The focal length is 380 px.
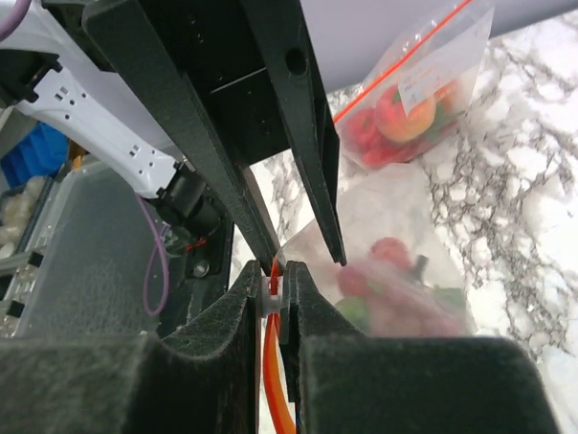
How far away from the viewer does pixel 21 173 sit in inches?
92.71

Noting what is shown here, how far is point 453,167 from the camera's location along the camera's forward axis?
537 millimetres

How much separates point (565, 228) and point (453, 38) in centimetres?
25.5

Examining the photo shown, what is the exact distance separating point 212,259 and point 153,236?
0.563 ft

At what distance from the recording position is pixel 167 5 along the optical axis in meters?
0.14

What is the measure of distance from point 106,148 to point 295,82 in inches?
16.56

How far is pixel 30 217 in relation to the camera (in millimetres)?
2116

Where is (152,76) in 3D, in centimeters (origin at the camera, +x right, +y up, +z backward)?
(-5.0, 5.2, -13.8)

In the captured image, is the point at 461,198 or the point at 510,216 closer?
the point at 510,216

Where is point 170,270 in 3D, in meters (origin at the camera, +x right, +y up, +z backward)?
(-0.208, -0.094, -0.665)

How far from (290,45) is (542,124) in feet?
1.69

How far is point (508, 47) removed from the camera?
1.983 feet

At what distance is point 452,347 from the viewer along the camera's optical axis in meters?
0.03

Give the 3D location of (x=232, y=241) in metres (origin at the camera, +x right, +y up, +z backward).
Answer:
(-0.096, -0.042, -0.640)

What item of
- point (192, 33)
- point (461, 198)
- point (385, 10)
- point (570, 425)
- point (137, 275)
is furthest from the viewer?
point (137, 275)

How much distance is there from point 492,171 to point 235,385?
544 millimetres

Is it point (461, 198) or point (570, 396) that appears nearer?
point (570, 396)

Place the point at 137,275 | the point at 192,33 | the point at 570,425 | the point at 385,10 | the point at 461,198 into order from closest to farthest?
the point at 192,33
the point at 570,425
the point at 461,198
the point at 385,10
the point at 137,275

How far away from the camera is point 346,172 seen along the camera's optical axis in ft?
2.01

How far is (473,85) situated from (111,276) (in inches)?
27.07

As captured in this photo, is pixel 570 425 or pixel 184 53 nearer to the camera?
pixel 184 53

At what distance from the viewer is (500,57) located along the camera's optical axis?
602 millimetres

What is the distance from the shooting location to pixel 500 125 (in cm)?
53.7
